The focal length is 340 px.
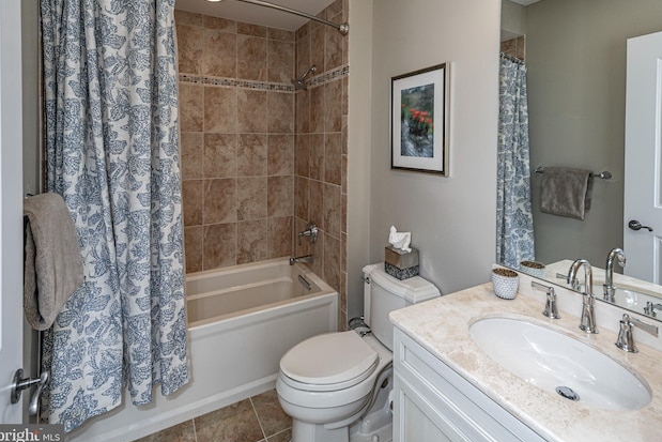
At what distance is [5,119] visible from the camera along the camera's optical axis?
0.66m

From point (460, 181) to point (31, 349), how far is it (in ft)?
6.45

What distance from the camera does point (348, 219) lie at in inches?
87.6

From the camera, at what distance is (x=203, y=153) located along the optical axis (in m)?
2.62

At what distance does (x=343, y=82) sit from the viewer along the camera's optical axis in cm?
217

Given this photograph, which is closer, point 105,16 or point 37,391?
point 37,391

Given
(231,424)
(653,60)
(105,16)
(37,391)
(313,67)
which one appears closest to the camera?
(37,391)

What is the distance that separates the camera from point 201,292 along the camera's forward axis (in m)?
2.65

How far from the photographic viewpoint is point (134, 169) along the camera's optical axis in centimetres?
159

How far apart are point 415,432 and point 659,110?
4.04 feet

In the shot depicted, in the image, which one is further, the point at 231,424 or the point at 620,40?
the point at 231,424

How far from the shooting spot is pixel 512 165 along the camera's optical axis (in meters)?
1.42

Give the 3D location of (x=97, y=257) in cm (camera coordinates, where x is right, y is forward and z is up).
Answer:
(-104, 153, -16)

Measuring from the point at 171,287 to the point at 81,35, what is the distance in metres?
1.18

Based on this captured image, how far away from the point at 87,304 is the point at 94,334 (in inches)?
5.6

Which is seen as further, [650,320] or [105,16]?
[105,16]

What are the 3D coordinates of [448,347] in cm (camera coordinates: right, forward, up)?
(35, 103, -38)

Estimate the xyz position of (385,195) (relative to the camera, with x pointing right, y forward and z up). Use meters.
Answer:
(0.34, 2.13, 0.16)

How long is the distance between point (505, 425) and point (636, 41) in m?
1.17

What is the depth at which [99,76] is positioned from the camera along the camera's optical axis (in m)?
1.51

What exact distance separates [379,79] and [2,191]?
1915 mm

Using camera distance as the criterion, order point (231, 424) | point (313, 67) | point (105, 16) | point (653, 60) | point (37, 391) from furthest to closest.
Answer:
1. point (313, 67)
2. point (231, 424)
3. point (105, 16)
4. point (653, 60)
5. point (37, 391)

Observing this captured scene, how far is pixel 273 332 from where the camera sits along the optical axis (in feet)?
7.11
